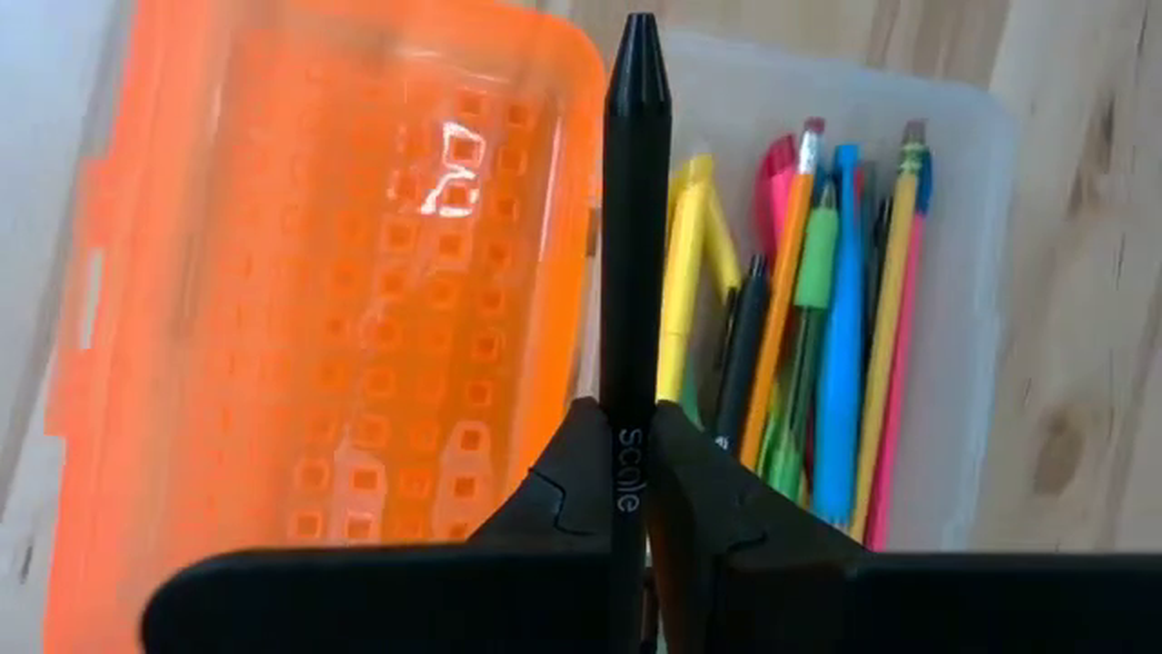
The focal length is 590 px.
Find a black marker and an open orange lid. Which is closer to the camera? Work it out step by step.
Black marker: at (634, 218), depth: about 8.5 cm
Open orange lid: at (329, 309), depth: about 20.1 cm
Comparison: 8.5 < 20.1
Answer: black marker
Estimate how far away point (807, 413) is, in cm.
20.5
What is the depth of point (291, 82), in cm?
19.5
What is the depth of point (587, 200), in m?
0.21
